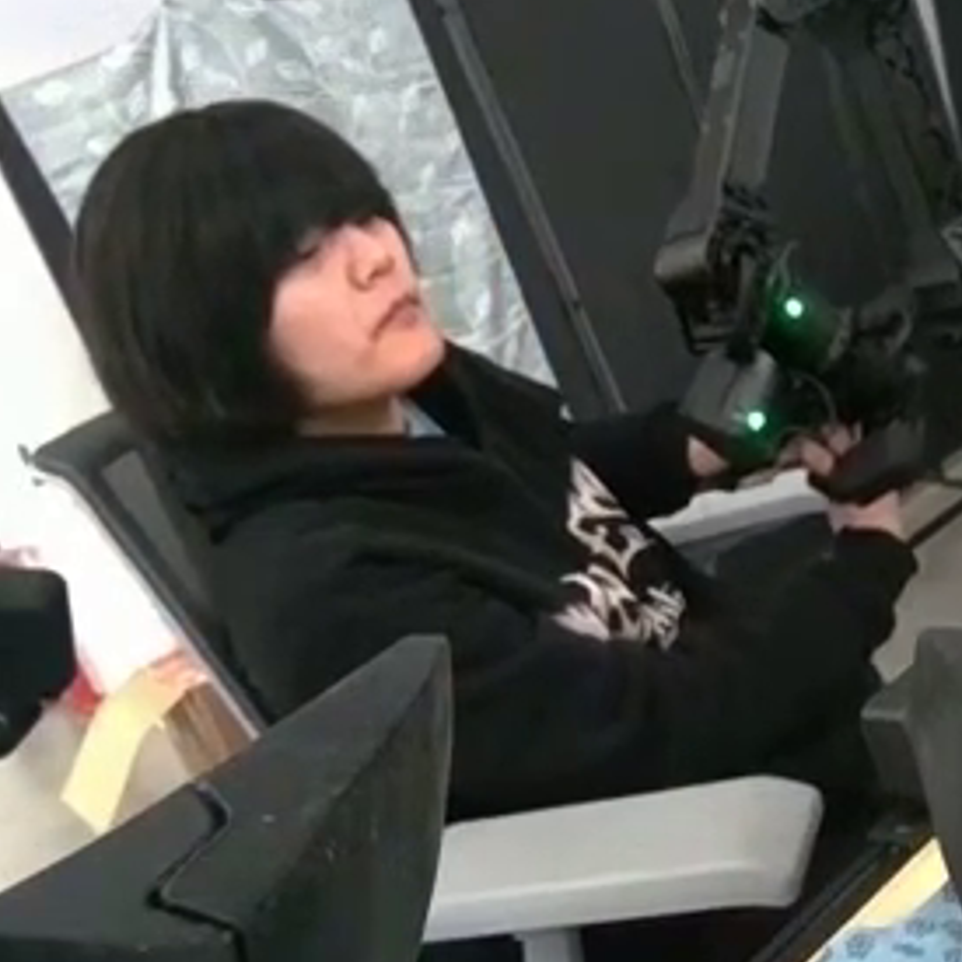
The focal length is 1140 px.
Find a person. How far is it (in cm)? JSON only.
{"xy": [393, 512], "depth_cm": 63.3}
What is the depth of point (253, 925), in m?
0.062
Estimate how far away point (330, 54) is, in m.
2.430
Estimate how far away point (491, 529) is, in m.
0.650
